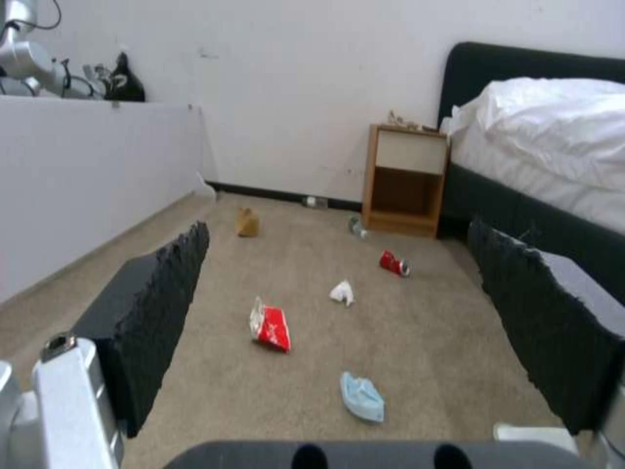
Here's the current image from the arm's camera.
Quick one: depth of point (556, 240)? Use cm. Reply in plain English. Its depth is about 89 cm.
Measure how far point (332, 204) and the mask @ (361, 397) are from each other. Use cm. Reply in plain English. Roughly 146 cm.
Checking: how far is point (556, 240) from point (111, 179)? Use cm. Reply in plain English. 152 cm or so.
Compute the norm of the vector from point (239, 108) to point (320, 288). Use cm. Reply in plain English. 125 cm or so.
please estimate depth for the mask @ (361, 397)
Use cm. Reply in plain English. Close to 67 cm.
